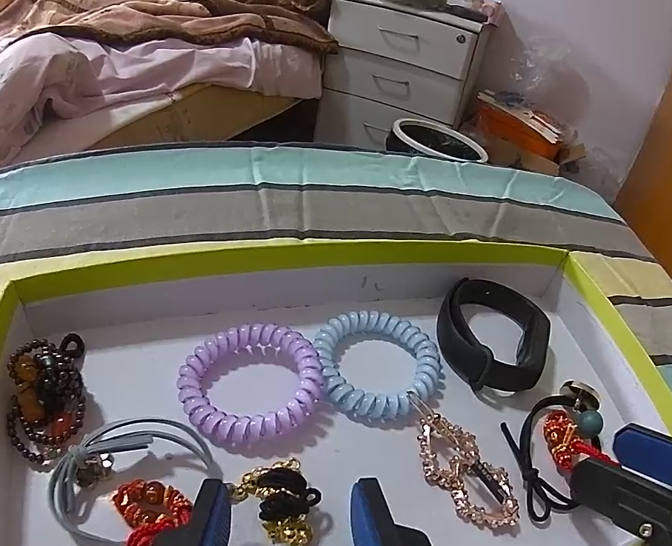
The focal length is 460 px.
1. What depth does the camera see the point at 386,92 at? Tell me briefly.
About 119.7cm from the camera.
2. What's the distance to the point at 180,489 from the camera position? Tell me briefly.
13.0cm from the camera.
3. I'm wondering how far the point at 559,204 is from the point at 10,225. Tell me briefly.
approx 40.9cm
4. I want to know how far the point at 10,225 is from the camera. Tell me briefly.
Maybe 22.8cm.
5. At what distance from the camera does the point at 569,241 appear? Tell me briefly.
Approximately 31.4cm.
6. Estimate how far from the lens the point at 556,215 is. Tell me briefly.
Looks like 34.0cm.
